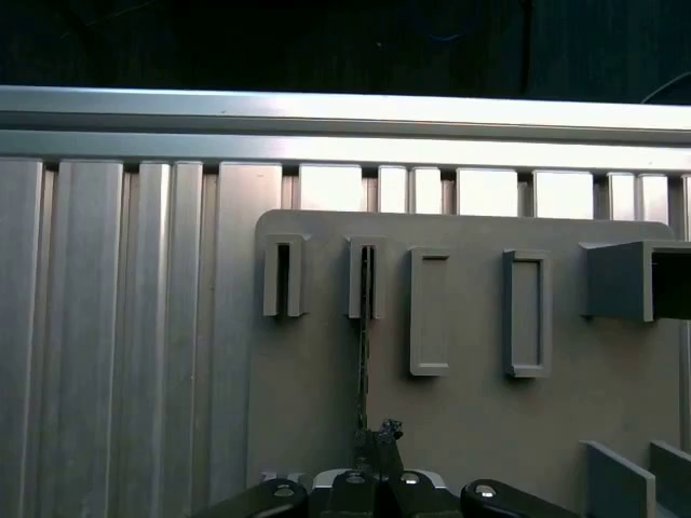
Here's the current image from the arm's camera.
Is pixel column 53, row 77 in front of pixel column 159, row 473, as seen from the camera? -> No
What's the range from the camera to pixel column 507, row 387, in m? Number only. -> 0.204
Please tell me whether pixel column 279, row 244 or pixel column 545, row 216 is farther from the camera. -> pixel column 545, row 216
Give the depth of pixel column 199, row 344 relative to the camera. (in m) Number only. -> 0.206
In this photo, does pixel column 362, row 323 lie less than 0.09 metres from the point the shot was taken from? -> No
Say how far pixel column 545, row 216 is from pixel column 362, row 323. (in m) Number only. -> 0.110
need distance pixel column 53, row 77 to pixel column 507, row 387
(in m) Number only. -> 1.282
